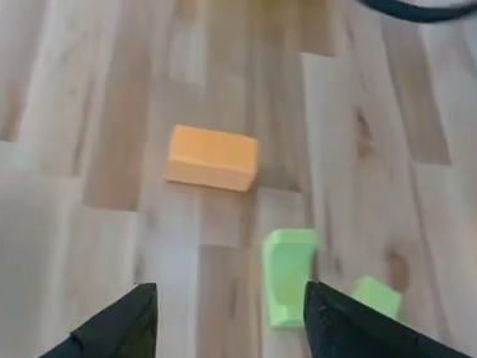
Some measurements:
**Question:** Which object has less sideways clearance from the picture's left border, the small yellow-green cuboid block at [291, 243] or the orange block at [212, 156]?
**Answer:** the orange block

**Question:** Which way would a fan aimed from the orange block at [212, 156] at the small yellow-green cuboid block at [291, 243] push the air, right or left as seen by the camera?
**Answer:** right

